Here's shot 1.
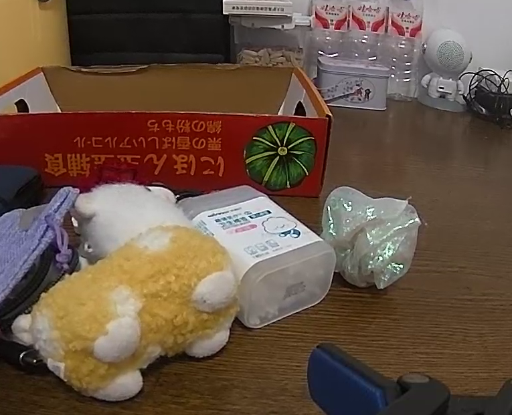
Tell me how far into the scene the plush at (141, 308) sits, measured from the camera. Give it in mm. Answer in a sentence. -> The depth is 201 mm.
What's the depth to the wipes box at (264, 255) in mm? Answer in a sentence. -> Its depth is about 254 mm.
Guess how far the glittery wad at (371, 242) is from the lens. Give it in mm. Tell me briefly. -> Maybe 282 mm.
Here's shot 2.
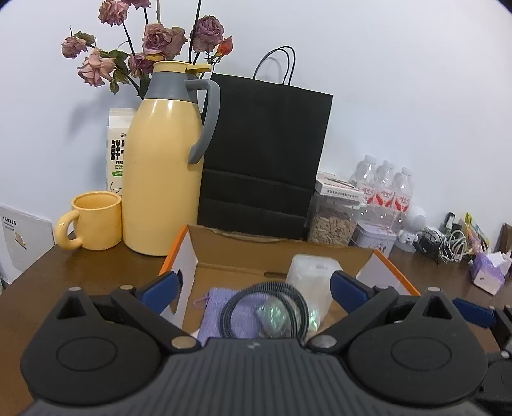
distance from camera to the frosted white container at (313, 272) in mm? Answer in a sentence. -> The depth is 270 mm.
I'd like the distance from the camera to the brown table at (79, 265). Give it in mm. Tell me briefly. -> Close to 293 mm.
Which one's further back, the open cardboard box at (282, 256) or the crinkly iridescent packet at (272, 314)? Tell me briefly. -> The open cardboard box, I'd say.
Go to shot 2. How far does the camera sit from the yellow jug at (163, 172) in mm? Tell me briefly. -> Maybe 327 mm.
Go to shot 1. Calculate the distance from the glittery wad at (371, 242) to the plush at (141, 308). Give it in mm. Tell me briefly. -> Best guess: 143 mm.
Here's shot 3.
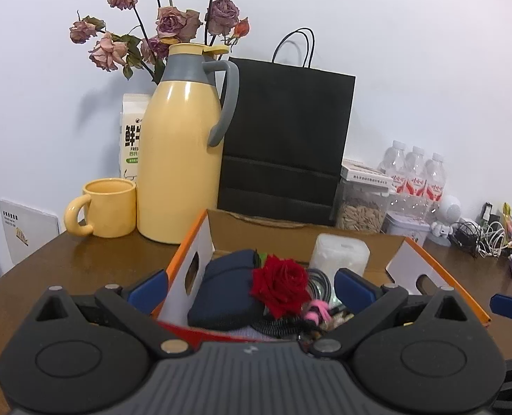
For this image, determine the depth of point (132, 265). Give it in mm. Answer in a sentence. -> I'd say 319 mm.
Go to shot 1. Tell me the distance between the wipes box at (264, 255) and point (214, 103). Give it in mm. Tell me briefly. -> Just about 387 mm.
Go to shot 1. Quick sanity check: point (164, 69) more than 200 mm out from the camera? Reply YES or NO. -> YES
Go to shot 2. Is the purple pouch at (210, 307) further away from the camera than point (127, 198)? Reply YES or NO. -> NO
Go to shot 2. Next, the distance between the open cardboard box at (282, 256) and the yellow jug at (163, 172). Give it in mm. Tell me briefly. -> ~221 mm
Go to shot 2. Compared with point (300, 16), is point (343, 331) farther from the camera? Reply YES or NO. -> NO
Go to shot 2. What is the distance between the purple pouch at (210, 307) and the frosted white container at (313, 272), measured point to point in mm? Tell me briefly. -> approx 130 mm
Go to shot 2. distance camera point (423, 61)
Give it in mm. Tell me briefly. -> Estimated at 470 mm.
